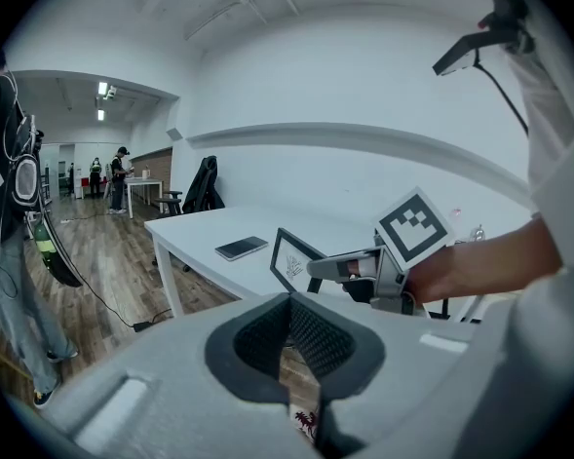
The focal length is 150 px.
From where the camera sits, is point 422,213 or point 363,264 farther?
point 363,264

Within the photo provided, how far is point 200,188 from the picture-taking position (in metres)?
1.394

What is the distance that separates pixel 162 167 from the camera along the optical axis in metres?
2.715

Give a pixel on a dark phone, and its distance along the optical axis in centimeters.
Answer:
(239,248), 43.4 centimeters

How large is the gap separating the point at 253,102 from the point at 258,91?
0.135m

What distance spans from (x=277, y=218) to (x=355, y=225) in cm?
57.8

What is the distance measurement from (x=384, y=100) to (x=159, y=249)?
63.72 inches

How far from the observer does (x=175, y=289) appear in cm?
63.7

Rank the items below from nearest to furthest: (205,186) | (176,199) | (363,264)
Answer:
(363,264), (176,199), (205,186)

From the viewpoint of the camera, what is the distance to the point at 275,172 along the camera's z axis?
140.9cm

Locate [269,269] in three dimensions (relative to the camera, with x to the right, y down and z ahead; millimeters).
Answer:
(-44, 101, 365)

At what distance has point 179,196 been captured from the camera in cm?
216.9

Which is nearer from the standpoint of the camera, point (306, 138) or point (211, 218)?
point (211, 218)

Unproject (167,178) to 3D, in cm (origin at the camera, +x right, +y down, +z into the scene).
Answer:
(-268.1, -111.5, 268.6)

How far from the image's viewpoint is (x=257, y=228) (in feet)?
2.132

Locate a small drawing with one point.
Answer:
(293,264)

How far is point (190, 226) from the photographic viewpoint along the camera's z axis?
557mm

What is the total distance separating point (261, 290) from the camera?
0.286m

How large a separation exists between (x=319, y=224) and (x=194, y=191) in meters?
1.357
